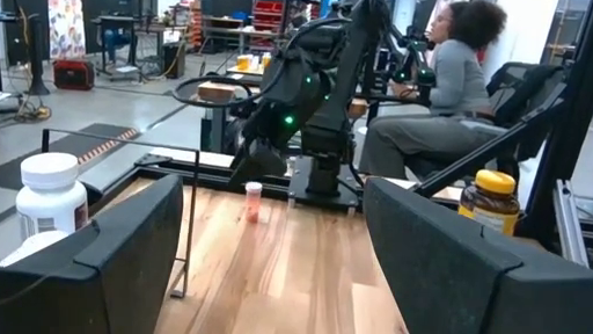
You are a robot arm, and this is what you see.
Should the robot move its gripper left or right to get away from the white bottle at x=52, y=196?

Right.

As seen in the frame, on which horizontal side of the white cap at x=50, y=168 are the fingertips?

Right.

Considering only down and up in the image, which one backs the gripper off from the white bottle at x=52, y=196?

Up.

